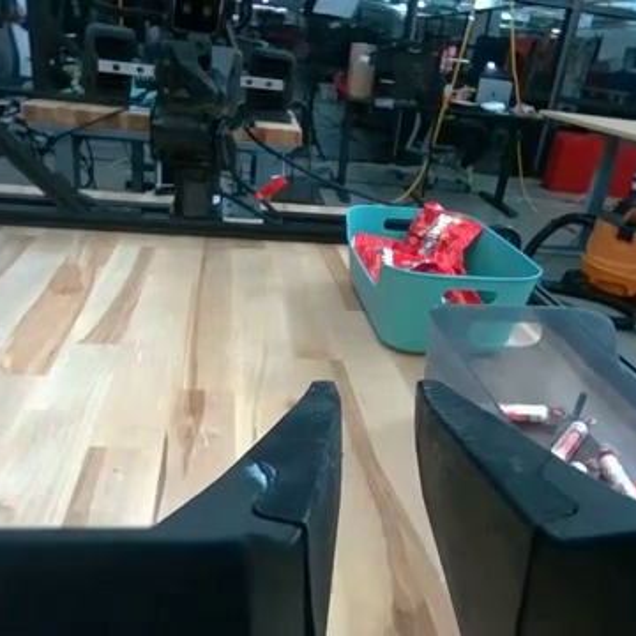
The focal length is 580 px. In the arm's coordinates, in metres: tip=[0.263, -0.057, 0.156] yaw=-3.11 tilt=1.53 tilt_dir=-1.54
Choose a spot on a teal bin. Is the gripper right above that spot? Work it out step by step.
Teal bin: pixel (400, 297)
Spot straight below the gripper: below the image
Error right in the image ≈ 0.056 m
Error up in the image ≈ 0.341 m
Image right, in the arm's axes = (cos(yaw), sin(yaw)) = (cos(-3.11), sin(-3.11)) = (-1.000, -0.032)
Image up, in the arm's axes = (-sin(yaw), cos(yaw)) = (0.032, -1.000)
Move = error right × image right + error up × image up = 0.056 × (-1.000, -0.032) + 0.341 × (0.032, -1.000) = (-0.045, -0.343) m
Goal = tip + move = (0.263, -0.057) + (-0.045, -0.343) = (0.218, -0.400) m
Length of the move = √((-0.045)² + (-0.343)²) = 0.346 m
Lined up (within 0.02 m)? 0.346 ≥ 0.02, so no
